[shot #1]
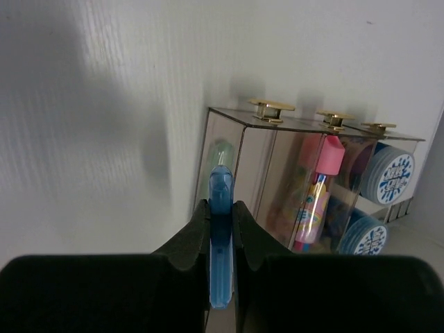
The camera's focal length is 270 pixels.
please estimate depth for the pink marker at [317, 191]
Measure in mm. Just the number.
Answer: 282
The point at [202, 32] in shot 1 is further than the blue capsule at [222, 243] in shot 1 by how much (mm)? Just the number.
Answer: 76
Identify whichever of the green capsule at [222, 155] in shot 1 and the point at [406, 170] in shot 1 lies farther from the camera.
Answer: point at [406, 170] in shot 1
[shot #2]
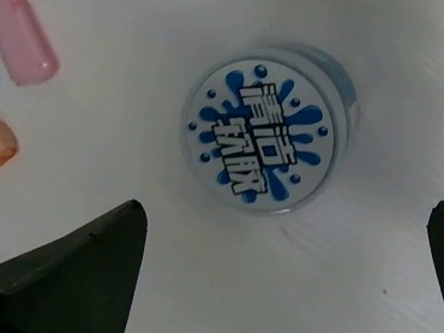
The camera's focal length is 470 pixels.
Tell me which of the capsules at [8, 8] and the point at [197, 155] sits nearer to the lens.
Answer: point at [197, 155]
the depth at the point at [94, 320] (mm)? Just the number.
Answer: 116
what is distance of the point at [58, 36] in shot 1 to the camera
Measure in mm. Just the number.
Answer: 166
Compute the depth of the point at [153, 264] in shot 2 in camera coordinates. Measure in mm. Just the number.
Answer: 296
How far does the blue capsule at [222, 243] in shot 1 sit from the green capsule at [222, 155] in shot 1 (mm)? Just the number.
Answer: 132
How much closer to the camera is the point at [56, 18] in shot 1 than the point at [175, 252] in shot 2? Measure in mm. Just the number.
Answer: 126
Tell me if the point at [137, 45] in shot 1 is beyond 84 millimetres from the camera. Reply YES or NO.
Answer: YES
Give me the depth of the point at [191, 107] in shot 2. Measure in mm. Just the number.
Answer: 182
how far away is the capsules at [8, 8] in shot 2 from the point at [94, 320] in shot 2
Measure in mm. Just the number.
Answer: 214
